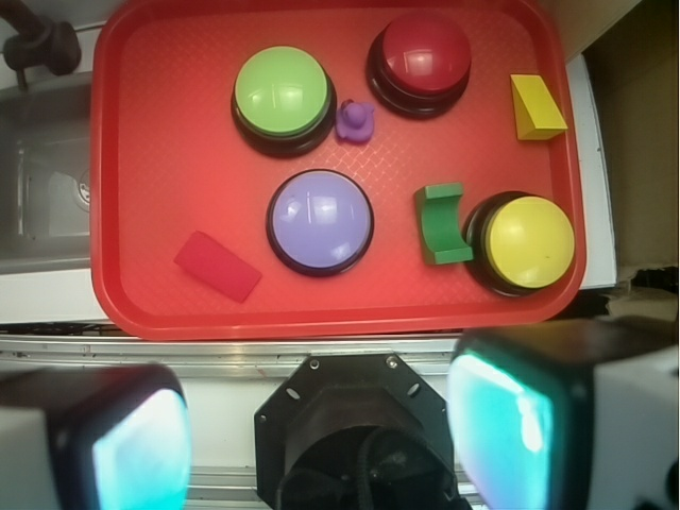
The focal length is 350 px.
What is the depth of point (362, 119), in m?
0.264
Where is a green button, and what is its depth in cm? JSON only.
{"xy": [282, 96], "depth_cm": 25.3}
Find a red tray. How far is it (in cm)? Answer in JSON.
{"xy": [139, 128], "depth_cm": 28.8}
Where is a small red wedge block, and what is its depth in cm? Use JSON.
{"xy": [218, 267], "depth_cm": 27.4}
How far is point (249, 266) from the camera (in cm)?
27.8
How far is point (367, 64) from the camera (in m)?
0.286
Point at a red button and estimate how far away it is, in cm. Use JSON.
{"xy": [422, 55], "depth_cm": 25.8}
